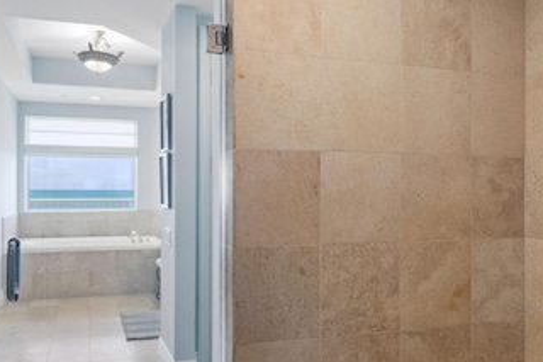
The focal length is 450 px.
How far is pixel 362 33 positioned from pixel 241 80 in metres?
0.47

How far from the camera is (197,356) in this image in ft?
10.4

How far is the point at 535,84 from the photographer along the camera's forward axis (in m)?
1.79

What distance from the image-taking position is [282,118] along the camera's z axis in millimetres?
1455

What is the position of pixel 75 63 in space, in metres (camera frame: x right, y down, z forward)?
(-2.38, -1.41, 5.15)

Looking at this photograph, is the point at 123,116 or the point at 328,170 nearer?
the point at 328,170

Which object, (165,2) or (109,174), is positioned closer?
(165,2)

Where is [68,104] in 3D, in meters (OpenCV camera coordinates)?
(-2.89, -1.09, 6.06)

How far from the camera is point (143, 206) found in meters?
6.45

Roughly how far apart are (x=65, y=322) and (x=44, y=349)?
76 centimetres

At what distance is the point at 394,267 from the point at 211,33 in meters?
1.01

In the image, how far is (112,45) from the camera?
4.73 metres

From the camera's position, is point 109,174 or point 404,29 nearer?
point 404,29

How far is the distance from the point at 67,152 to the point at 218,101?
17.2ft

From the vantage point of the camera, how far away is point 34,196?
5958 millimetres

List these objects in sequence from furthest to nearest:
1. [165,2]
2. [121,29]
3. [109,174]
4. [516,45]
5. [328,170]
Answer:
[109,174] > [121,29] > [165,2] > [516,45] > [328,170]

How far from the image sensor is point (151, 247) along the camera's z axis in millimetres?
5606

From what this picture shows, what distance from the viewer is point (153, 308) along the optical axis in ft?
16.2

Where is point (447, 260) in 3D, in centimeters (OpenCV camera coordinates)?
(61, 28, 170)

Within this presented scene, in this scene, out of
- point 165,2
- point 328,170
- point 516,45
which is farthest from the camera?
point 165,2

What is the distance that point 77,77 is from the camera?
17.0 ft

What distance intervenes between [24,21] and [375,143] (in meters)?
3.64

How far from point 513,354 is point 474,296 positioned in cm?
29
